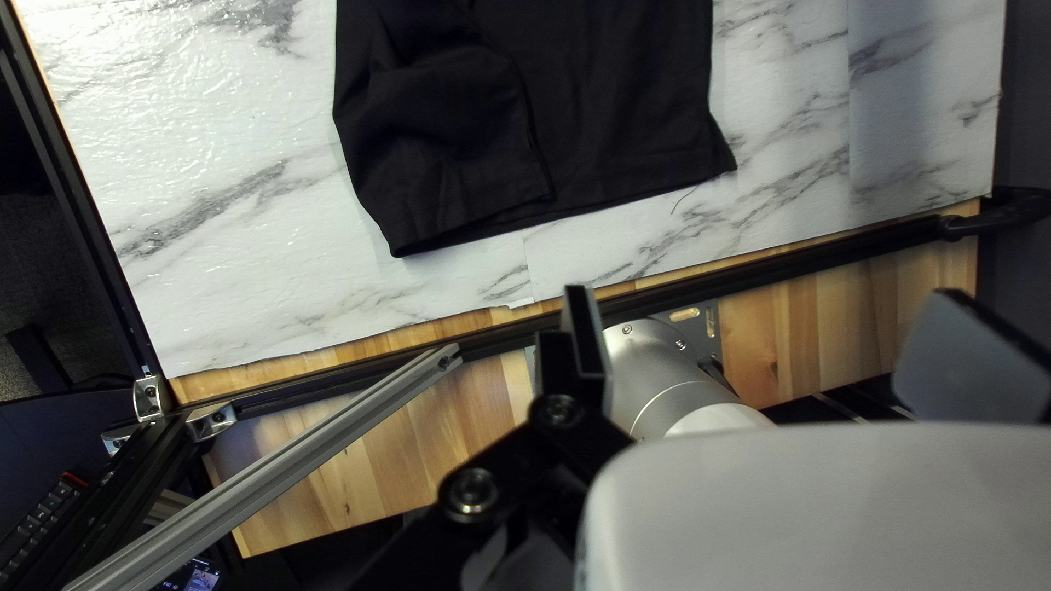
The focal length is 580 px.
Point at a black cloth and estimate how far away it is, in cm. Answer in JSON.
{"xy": [523, 117], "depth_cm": 45.4}
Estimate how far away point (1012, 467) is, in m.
0.07
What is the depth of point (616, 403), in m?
0.45
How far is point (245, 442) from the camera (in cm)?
49.7
